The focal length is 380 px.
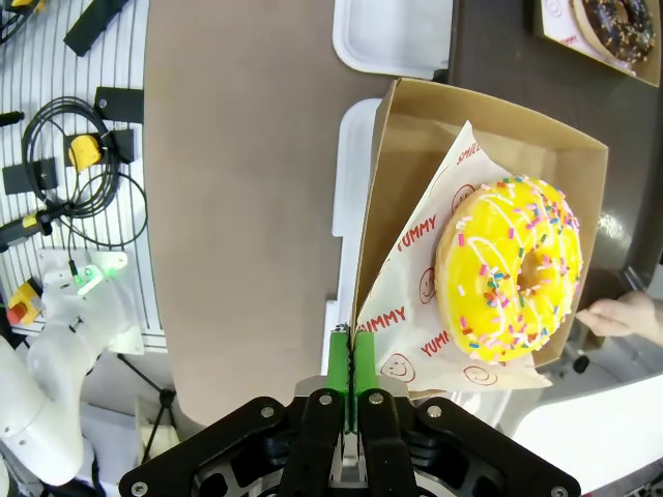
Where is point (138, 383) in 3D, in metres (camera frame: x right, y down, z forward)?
(-0.960, 0.623, 1.622)

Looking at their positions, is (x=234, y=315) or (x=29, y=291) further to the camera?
(x=29, y=291)

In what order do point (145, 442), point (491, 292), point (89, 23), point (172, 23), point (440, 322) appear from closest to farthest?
1. point (491, 292)
2. point (440, 322)
3. point (172, 23)
4. point (89, 23)
5. point (145, 442)

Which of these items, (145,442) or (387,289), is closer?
(387,289)

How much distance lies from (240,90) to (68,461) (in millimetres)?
574

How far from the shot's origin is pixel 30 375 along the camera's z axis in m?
0.383

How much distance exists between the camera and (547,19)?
224mm

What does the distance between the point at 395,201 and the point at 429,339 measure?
0.241ft

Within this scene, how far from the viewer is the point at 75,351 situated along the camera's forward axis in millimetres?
493

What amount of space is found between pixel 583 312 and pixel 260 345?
45.8 centimetres

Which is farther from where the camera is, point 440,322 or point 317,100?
point 317,100

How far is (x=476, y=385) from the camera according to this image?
0.543ft

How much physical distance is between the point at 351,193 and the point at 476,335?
1.180 ft

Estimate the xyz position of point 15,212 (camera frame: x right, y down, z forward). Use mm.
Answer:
(-664, -95, 582)

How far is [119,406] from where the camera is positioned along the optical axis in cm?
166.8

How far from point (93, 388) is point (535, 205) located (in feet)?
6.953

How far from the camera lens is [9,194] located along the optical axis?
559mm

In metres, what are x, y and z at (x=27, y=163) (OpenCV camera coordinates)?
(-0.589, -0.184, 0.539)

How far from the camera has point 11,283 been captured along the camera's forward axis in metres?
0.633

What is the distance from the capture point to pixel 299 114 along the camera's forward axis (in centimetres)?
45.3

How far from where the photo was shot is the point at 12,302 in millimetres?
595

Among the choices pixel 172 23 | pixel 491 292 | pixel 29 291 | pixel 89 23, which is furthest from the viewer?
pixel 29 291

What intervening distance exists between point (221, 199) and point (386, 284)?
385 mm
